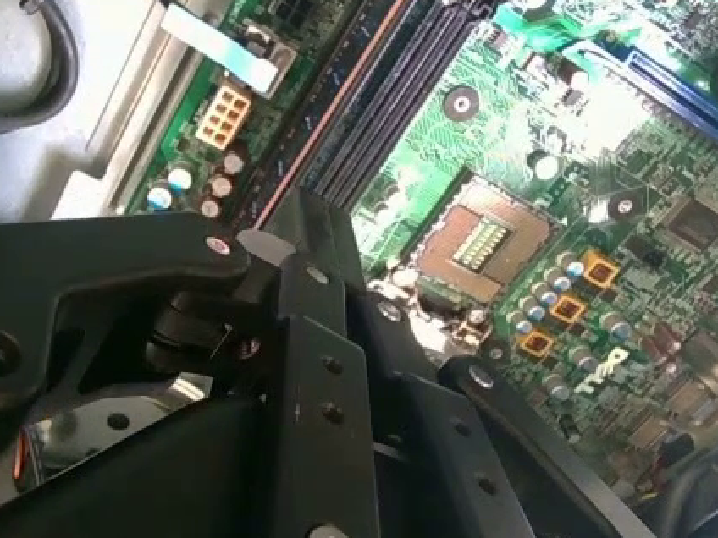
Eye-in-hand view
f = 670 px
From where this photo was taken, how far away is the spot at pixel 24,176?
Around 8.9 in
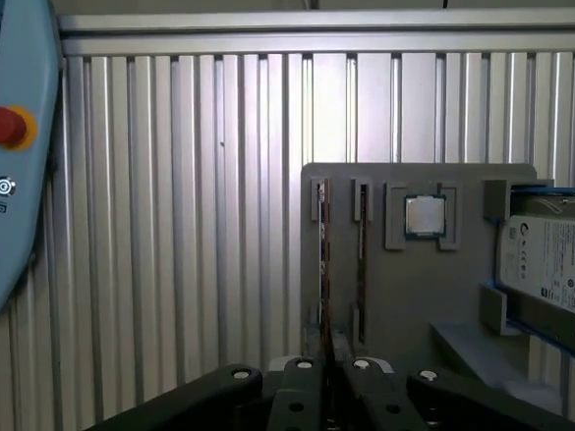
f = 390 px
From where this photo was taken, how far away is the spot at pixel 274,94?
Around 13.5 in
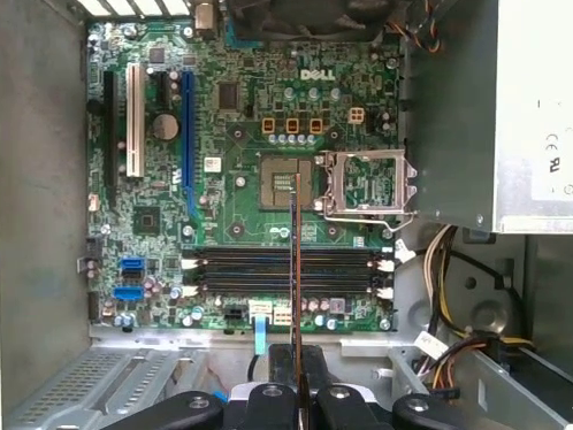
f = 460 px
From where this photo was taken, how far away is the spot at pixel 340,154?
Around 13.7 in
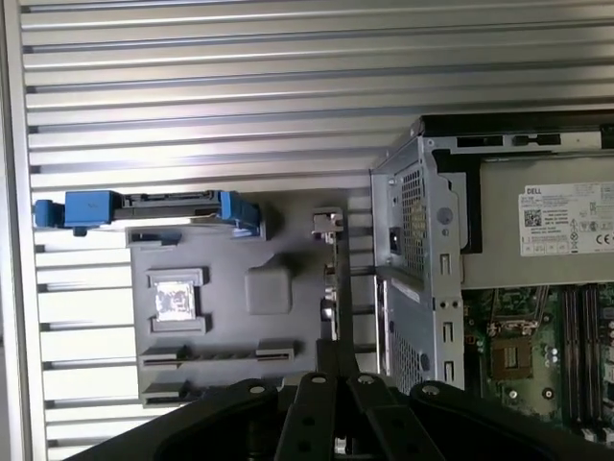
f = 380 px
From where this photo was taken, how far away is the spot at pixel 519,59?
Around 14.9 in
